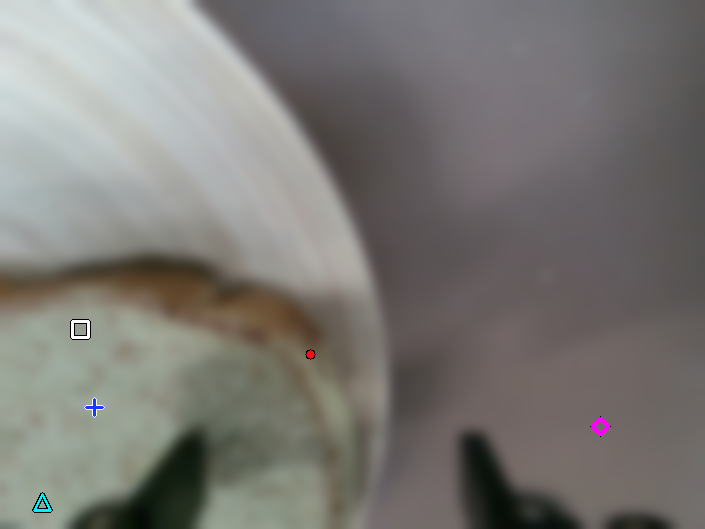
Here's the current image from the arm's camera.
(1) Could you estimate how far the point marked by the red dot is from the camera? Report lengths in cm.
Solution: 14.2
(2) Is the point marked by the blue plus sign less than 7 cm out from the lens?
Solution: no
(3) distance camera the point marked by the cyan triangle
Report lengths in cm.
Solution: 16.9
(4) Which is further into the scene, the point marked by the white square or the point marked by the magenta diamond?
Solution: point marked by the magenta diamond
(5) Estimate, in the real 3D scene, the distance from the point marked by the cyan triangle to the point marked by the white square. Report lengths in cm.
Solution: 6.8
